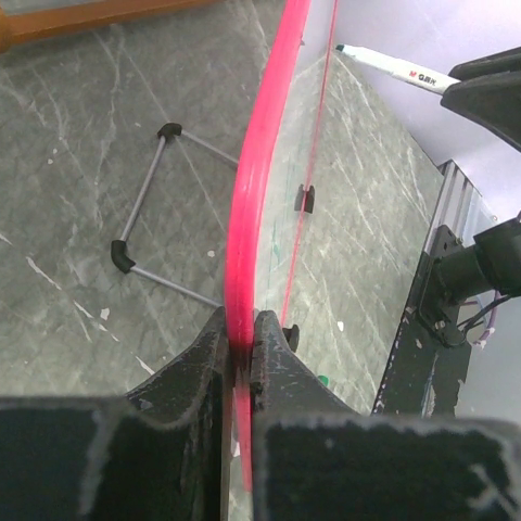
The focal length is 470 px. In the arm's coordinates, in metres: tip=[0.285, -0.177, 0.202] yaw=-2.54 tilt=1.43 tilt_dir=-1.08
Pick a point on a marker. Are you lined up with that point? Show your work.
Marker: pixel (410, 73)
Where the gripper would land if it went straight down: (61, 414)
Error right in the picture ≈ 0.082 m
Error up in the picture ≈ 0.153 m
Picture right, in the arm's axes = (cos(yaw), sin(yaw)) = (cos(-2.54), sin(-2.54)) = (-0.824, -0.566)
Picture up, in the arm's axes = (-sin(yaw), cos(yaw)) = (0.566, -0.824)
Move = error right × picture right + error up × picture up = 0.082 × (-0.824, -0.566) + 0.153 × (0.566, -0.824) = (0.019, -0.172) m
New position = tip + move = (0.285, -0.177) + (0.019, -0.172) = (0.304, -0.349) m
Length of the move = √(0.019² + (-0.172)²) = 0.173 m
Lined up (within 0.02 m)? 0.173 ≥ 0.02, so no
